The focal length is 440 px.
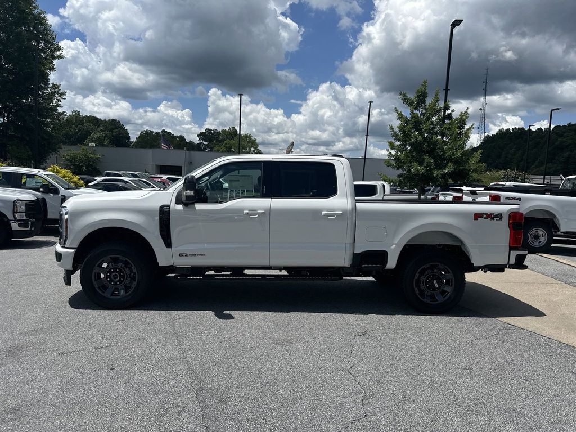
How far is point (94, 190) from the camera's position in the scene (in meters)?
13.9

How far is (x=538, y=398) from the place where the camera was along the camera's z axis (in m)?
3.61

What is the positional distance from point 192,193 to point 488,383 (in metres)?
3.73

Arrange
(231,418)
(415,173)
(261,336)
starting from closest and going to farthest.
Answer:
1. (231,418)
2. (261,336)
3. (415,173)

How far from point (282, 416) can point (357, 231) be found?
2.86 m

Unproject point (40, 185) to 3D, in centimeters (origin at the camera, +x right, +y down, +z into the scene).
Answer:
(-675, -82, 1205)

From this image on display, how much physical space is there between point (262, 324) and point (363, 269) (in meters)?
1.51

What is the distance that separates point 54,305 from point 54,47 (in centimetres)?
2951

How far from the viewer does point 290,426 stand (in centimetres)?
313

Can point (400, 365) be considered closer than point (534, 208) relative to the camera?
Yes

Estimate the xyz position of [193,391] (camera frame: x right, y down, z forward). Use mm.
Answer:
(-769, 1431, 3607)

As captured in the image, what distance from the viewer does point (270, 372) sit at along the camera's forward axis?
3984mm

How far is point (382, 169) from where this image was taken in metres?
51.0

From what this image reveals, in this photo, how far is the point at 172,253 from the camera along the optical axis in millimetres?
5668

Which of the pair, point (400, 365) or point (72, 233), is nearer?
point (400, 365)

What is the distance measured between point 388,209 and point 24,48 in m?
29.6

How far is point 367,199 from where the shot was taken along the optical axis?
239 inches

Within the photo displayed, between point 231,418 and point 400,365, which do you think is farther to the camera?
point 400,365

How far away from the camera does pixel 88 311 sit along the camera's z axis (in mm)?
5602

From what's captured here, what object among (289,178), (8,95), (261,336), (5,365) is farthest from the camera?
(8,95)

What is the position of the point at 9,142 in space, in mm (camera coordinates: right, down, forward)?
(-17380, -4613, 27547)

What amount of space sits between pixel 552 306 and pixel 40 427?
6.47 metres

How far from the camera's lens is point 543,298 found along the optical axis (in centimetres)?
682
